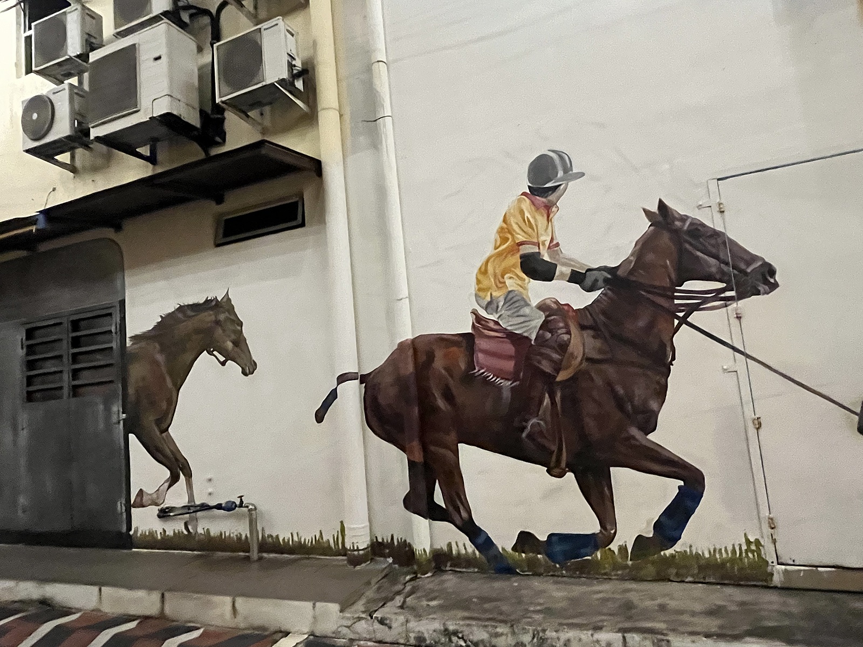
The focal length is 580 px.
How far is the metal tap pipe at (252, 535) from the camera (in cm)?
394.3
